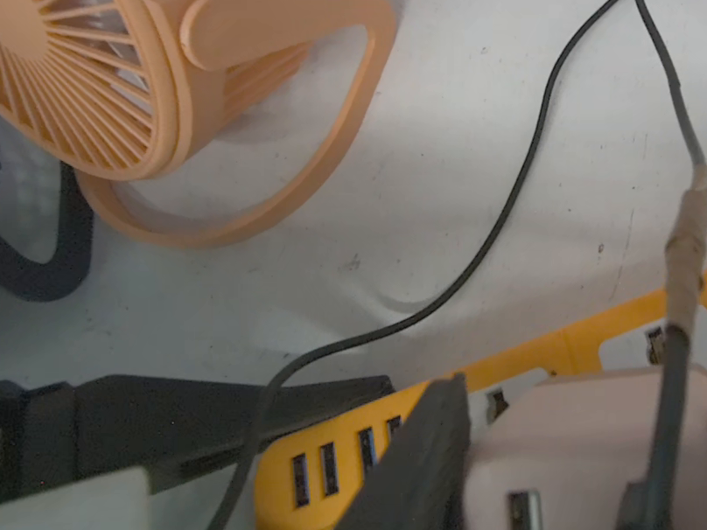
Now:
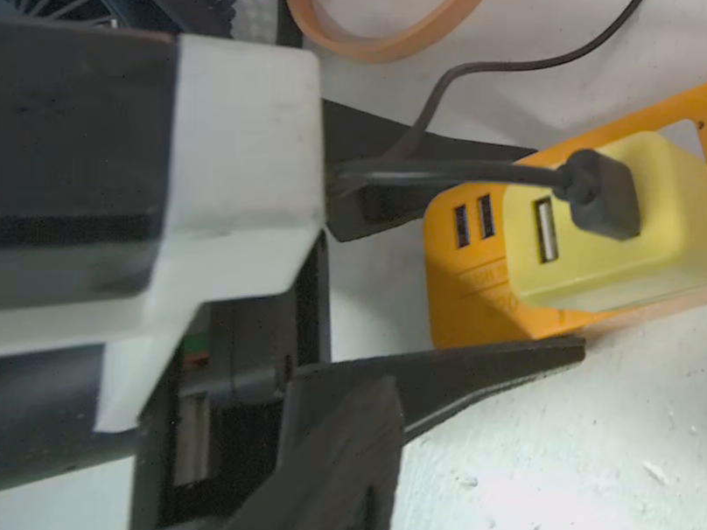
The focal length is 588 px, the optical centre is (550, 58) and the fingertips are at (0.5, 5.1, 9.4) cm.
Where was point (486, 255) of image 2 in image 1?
[327, 518]
